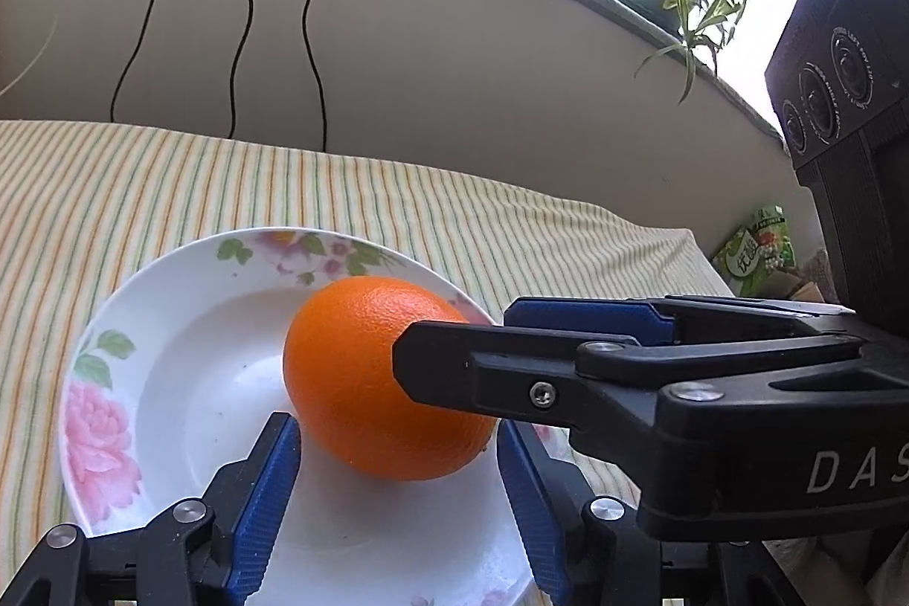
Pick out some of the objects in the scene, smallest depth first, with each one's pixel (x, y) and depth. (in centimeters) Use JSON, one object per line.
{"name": "orange fruit", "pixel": [343, 389], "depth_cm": 12.7}
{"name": "green snack bag", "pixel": [762, 247], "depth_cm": 64.3}

